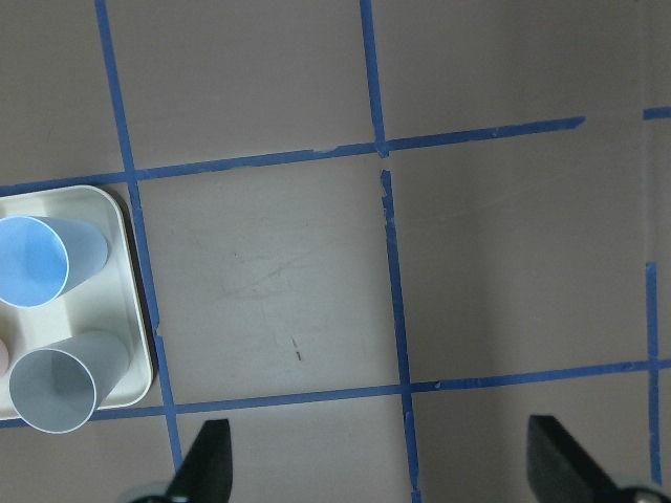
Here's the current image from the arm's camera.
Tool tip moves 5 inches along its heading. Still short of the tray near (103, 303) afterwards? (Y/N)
Y.
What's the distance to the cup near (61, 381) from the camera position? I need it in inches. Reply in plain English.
I'd estimate 17.9 inches.
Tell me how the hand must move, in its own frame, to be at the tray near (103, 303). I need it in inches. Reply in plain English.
Go 9.7 inches left, 1.1 inches down and 12.4 inches forward.
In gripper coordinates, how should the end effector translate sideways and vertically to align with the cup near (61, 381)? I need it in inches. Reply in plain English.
In the tool frame, pointing the fingers straight at the cup near (61, 381) calls for a shift of 10.8 inches left and 3.8 inches down.
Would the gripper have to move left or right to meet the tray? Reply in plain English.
Left for the tray.
